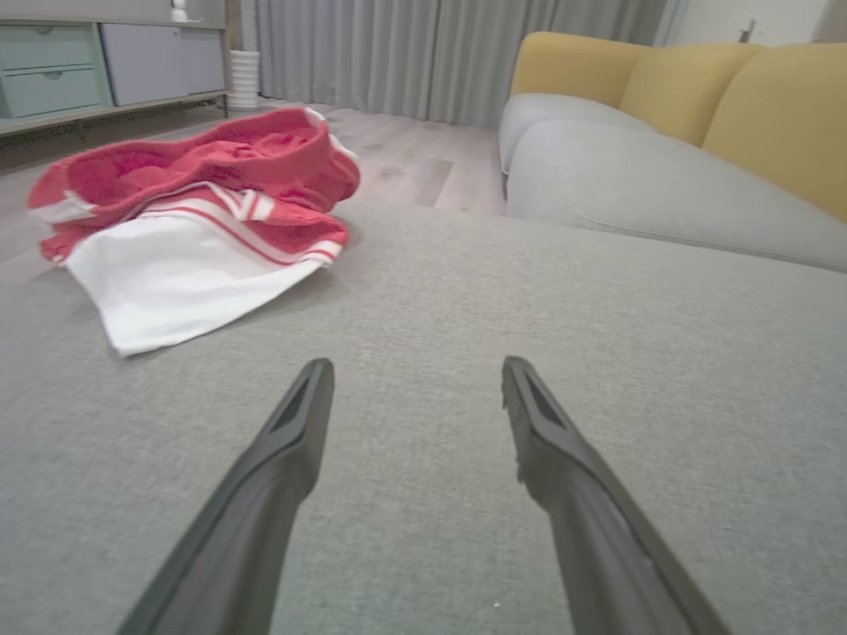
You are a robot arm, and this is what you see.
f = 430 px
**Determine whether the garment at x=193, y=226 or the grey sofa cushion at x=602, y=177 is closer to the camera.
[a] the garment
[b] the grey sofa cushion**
[a] the garment

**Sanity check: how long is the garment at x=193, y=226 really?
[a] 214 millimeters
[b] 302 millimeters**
[a] 214 millimeters

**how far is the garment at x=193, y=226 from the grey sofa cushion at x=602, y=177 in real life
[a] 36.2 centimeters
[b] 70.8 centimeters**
[b] 70.8 centimeters

